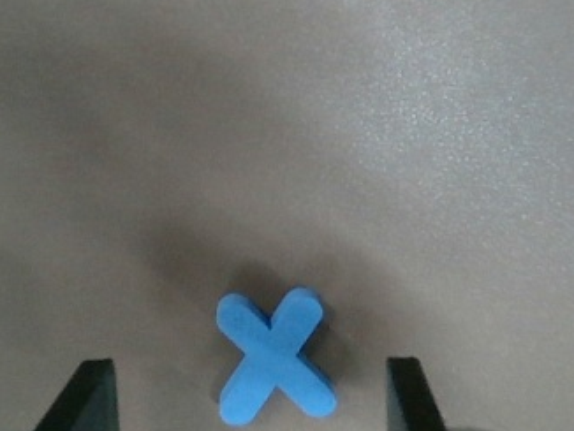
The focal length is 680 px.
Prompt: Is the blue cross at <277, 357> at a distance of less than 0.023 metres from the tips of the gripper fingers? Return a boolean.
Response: True

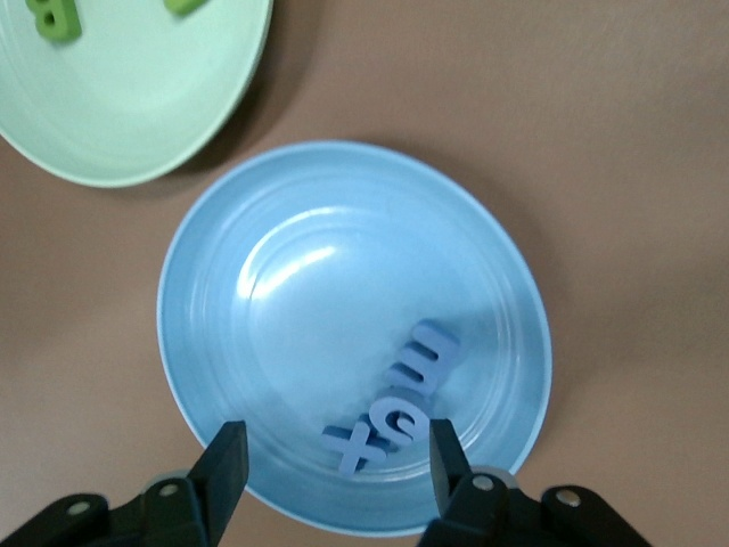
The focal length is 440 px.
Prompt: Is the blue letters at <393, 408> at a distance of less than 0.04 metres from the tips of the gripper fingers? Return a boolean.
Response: False

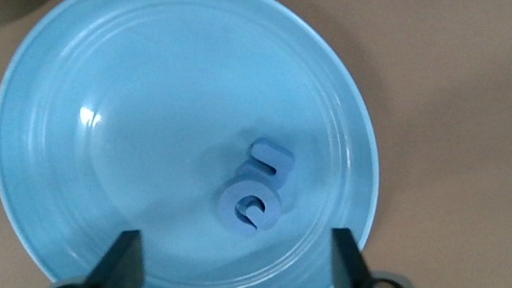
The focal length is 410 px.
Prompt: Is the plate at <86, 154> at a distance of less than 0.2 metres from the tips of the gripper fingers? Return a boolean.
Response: True

